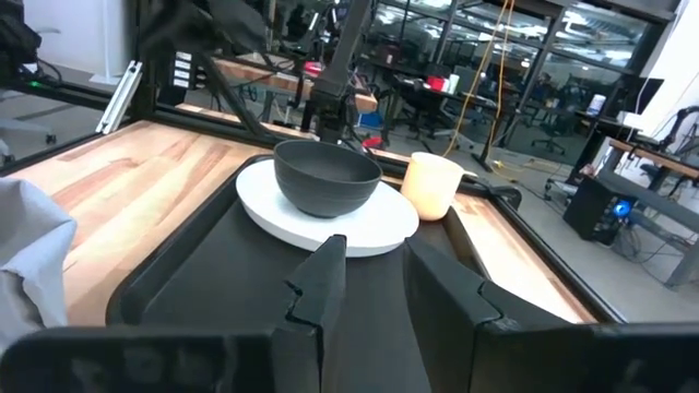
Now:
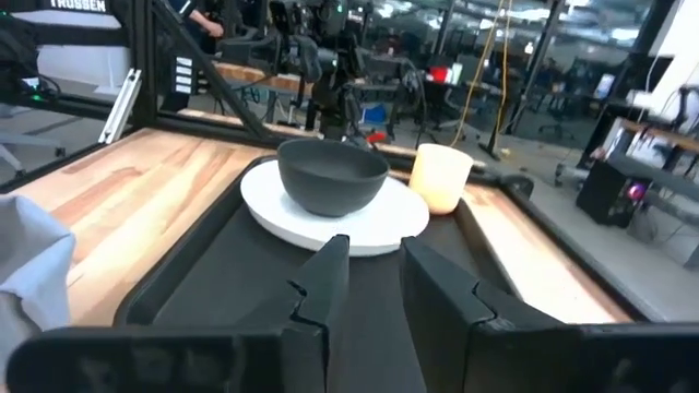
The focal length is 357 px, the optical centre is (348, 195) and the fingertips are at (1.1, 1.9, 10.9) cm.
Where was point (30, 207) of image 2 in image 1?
[32, 192]
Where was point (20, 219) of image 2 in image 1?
[22, 203]
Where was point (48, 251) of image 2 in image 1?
[50, 235]
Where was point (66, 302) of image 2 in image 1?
[61, 286]
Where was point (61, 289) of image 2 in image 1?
[59, 273]
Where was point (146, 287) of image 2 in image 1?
[140, 277]
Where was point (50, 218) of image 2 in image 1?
[52, 203]
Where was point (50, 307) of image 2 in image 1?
[48, 289]
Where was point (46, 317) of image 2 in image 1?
[44, 298]
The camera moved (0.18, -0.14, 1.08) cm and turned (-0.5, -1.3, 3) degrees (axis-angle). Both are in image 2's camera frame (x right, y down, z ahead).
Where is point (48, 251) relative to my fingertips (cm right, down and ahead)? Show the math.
In image 1: (50, 235)
Lens distortion: small
Corrected for the turn = (50, 235) rotated by (0.5, 1.3, -3) degrees = (66, 246)
Shift in x = 66 − 48 = 18 px
Pixels from centre = 66 − 348 = -282 px
Depth = (focal length × move right − pixels from centre × move ahead) / shift = (357 × 0.18 − (-282) × 1.08) / 18 = (64.26 − (-304.56)) / 18 = 368.82 / 18 = 20.5 cm
Right of the camera ≈ -17.5 cm
Down from the camera ≈ 3.3 cm
Offset = (right, down, depth) − fingertips = (-17.5, 3.3, 20.5) − (1.1, 1.9, 10.9) = (-18.6, 1.4, 9.6) cm
Between the fingers? no
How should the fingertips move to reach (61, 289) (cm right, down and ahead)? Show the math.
In image 1: (59, 273)
Lens distortion: small
Corrected for the turn = (59, 273) rotated by (0.5, 1.3, -3) degrees = (77, 283)
Shift in x = 77 − 61 = 16 px
Pixels from centre = 77 − 348 = -271 px
Depth = (focal length × move right − pixels from centre × move ahead) / shift = (357 × 0.18 − (-271) × 1.08) / 16 = (64.26 − (-292.68)) / 16 = 356.94 / 16 = 22.3 cm
Right of the camera ≈ -18.2 cm
Down from the camera ≈ 6.0 cm
Offset = (right, down, depth) − fingertips = (-18.2, 6.0, 22.3) − (1.1, 1.9, 10.9) = (-19.3, 4.1, 11.4) cm
Between the fingers? no
